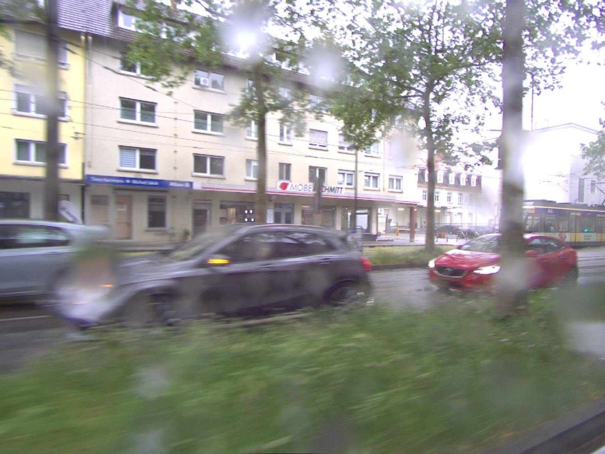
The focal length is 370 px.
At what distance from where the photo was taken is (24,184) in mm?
19435

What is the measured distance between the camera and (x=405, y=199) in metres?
34.4

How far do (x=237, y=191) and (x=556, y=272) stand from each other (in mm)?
19997

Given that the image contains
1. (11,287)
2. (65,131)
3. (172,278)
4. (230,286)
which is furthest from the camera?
(65,131)

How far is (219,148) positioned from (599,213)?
31160 mm

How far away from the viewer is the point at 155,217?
927 inches

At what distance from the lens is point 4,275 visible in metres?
5.95

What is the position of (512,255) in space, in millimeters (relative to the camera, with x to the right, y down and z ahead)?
(2629, 351, 4774)

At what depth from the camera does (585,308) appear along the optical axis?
5560mm

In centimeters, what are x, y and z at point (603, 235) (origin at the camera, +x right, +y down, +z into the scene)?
(2514, 66, 3203)

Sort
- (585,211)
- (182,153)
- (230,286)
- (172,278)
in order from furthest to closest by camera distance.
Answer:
1. (585,211)
2. (182,153)
3. (230,286)
4. (172,278)

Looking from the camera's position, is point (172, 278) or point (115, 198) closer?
point (172, 278)

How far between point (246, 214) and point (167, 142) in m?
8.39

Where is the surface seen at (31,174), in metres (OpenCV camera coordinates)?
(-14.56, -2.73, 19.54)

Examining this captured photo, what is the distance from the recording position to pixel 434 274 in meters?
8.52

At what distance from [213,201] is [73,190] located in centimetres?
815

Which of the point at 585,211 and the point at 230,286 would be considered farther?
the point at 585,211

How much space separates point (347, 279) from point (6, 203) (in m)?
21.0

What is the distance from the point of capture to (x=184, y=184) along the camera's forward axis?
75.0 ft

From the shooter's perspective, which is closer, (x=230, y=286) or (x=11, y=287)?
(x=230, y=286)

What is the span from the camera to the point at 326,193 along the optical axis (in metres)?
28.6

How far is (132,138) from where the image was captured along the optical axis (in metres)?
22.2

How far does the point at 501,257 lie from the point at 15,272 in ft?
24.5
